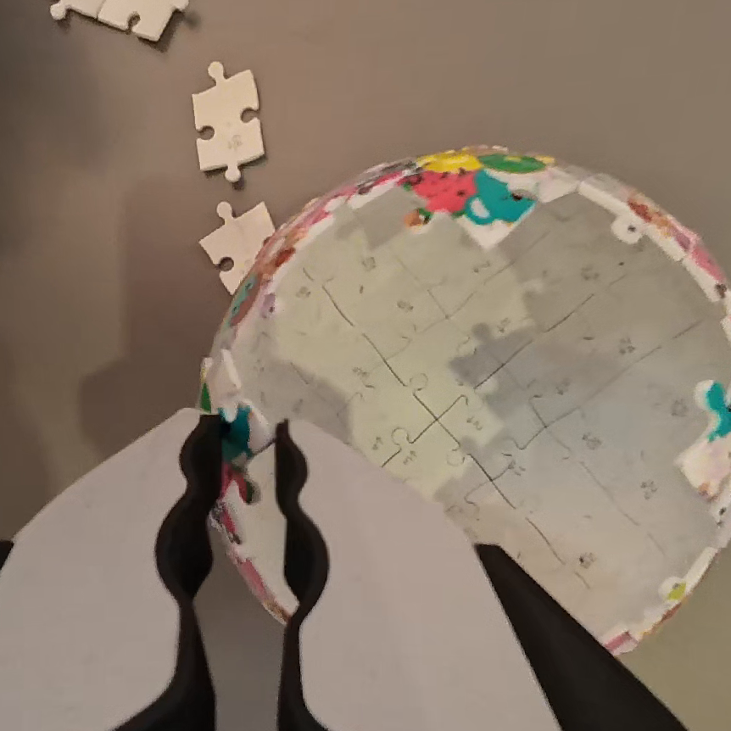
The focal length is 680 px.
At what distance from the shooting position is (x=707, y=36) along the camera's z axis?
25.9 centimetres

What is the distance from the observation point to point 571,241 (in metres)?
0.138

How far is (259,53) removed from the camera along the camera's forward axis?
0.884 ft

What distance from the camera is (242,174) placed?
265mm

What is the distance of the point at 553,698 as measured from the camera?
0.072 meters

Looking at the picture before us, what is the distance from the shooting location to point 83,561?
81 millimetres
